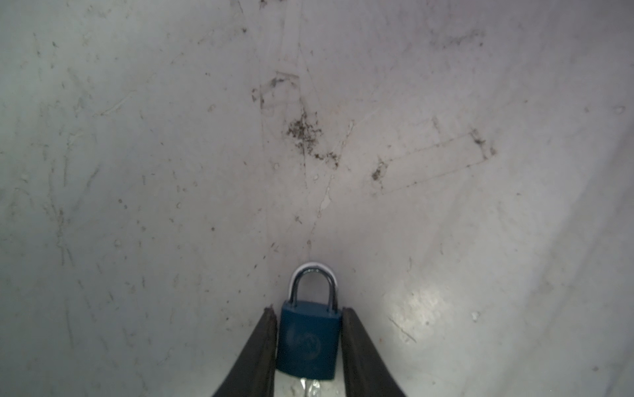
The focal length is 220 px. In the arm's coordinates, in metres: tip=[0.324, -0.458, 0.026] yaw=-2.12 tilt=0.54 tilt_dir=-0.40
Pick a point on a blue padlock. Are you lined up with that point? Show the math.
Blue padlock: at (309, 340)
Spot straight below the gripper: (309, 324)
Offset right in the image: about 0.001 m
Offset up in the image: about -0.002 m
Image right, in the arm's axes = (cos(yaw), sin(yaw)) = (cos(-2.12), sin(-2.12)) = (-0.522, -0.853)
Image up, in the arm's axes = (-sin(yaw), cos(yaw)) = (0.853, -0.522)
Move = offset right * image right + offset up * image up = 0.001 * (-0.522, -0.853) + (-0.002) * (0.853, -0.522) = (-0.002, 0.000) m
Goal = tip + move = (0.324, -0.458) + (-0.002, 0.000) = (0.322, -0.458) m
Length of the move = sqrt((-0.002)^2 + 0.000^2) = 0.002 m
Lined up (within 0.02 m)? 0.002 < 0.02, so yes
